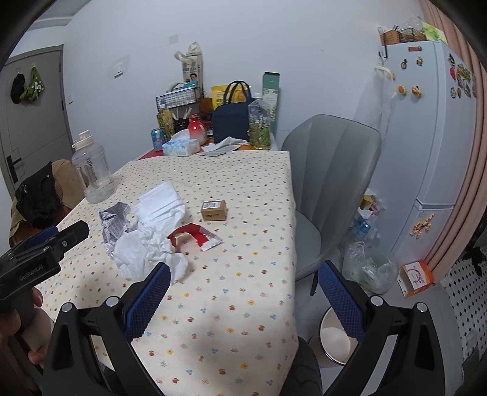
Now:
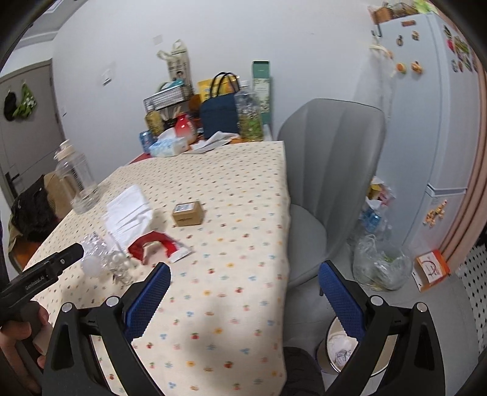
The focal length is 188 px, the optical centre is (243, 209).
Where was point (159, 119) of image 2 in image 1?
[171, 118]
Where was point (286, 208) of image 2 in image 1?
[293, 212]
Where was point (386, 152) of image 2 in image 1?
[380, 167]
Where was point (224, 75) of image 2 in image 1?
[237, 83]
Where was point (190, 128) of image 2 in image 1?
[202, 130]
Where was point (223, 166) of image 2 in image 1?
[237, 170]
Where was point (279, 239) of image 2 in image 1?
[291, 235]
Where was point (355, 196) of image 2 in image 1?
[349, 206]
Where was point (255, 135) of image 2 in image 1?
[263, 144]
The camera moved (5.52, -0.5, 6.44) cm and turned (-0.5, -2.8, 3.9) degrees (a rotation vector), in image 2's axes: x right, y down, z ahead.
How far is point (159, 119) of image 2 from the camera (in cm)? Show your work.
In image 1: (171, 118)
Lens distortion: too large to triangulate
Depth by eye ≈ 83.1 cm
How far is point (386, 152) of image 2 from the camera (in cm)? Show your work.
In image 1: (380, 167)
Lens distortion: too large to triangulate
Depth by eye ≈ 86.7 cm
